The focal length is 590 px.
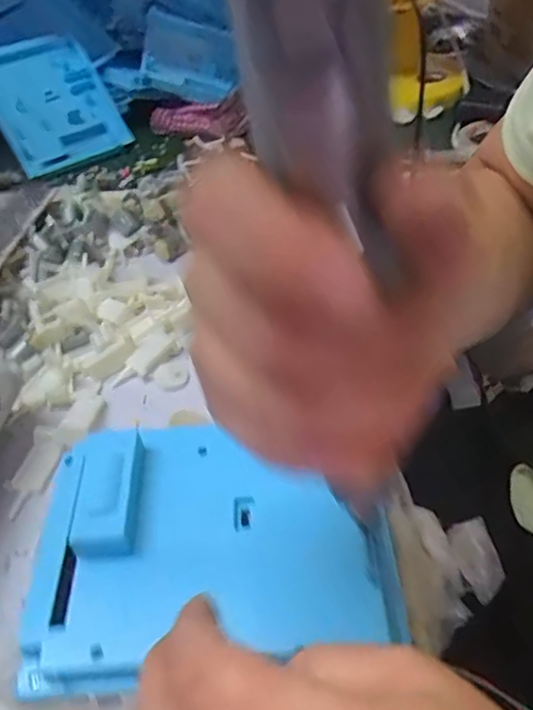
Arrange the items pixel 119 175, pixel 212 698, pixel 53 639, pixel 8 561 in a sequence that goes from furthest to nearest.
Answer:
pixel 119 175
pixel 8 561
pixel 53 639
pixel 212 698

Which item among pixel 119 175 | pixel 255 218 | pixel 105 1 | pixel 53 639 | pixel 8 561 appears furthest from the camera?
pixel 105 1

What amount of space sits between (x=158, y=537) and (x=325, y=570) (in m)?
0.077

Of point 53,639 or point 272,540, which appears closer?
point 53,639

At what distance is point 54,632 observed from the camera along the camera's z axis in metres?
0.236

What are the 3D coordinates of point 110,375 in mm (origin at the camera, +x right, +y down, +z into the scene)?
(-115, 15, 435)

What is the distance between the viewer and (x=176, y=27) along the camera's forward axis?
77.1 cm

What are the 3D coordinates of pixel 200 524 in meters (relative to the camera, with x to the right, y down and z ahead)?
(-0.031, 0.078, 0.270)

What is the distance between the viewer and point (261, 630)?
23.2cm

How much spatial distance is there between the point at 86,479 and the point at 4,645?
0.099 m

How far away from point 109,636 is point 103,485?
6.6 centimetres

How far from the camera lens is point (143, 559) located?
257mm

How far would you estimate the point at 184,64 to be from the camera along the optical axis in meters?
0.799

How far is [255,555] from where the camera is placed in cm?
25.8

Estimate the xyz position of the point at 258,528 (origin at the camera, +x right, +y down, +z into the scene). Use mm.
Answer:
(-4, 80, 268)

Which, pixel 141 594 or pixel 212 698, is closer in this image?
pixel 212 698

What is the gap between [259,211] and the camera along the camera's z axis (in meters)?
0.118

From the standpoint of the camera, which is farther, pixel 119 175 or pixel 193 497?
pixel 119 175

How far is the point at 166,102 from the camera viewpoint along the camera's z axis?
2.510 ft

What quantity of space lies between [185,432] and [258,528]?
0.219ft

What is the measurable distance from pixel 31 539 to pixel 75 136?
533 millimetres

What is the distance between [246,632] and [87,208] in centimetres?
44.4

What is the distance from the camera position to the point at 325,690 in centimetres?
14.8
